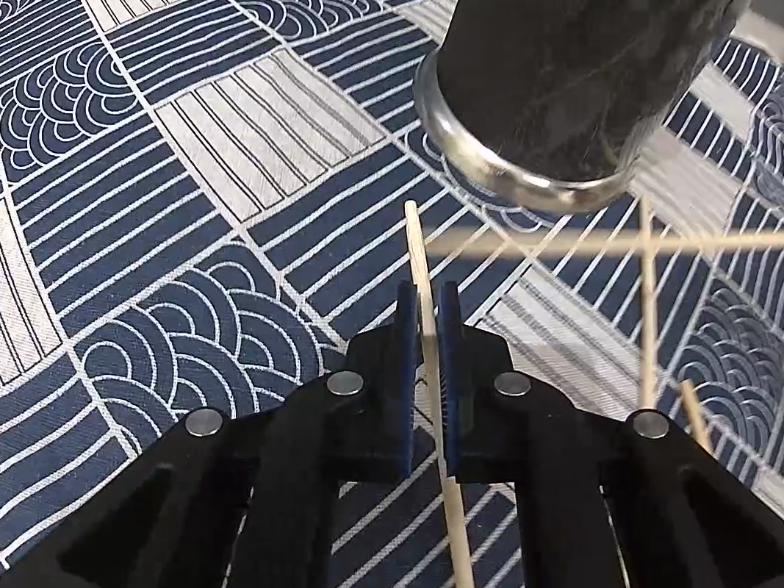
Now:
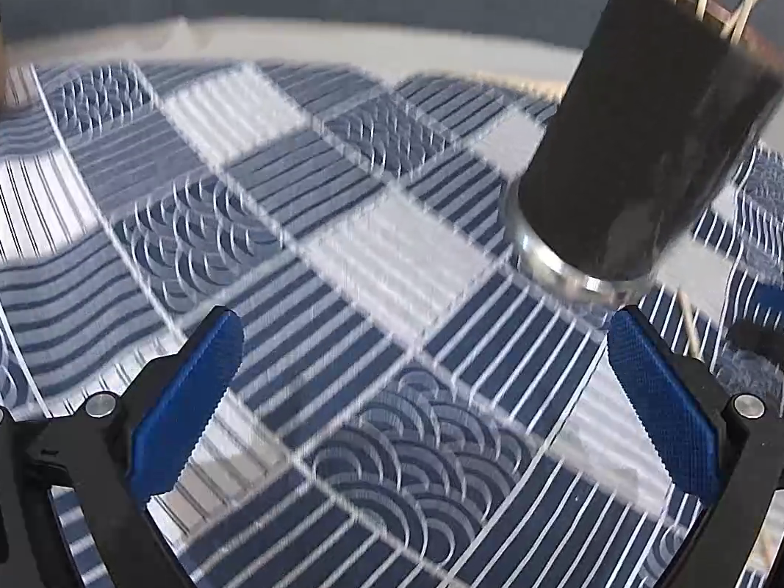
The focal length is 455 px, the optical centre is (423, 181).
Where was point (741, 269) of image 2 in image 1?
[750, 195]
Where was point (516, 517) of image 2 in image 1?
hidden
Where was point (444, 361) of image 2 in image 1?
[278, 247]
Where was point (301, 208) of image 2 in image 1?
[171, 71]
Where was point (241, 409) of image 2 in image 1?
[35, 283]
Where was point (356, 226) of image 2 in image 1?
[224, 87]
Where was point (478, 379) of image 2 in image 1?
[322, 276]
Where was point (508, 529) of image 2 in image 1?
hidden
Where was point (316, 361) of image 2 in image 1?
[125, 235]
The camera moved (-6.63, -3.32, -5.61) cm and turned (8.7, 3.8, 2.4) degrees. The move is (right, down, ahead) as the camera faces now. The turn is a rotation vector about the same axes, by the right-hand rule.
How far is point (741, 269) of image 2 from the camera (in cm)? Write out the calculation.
In image 1: (750, 195)
Lens distortion: too large to triangulate
Depth ~ 29.9 cm
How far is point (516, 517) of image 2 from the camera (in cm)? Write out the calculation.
In image 1: hidden, so can't triangulate
Depth ~ 14.3 cm
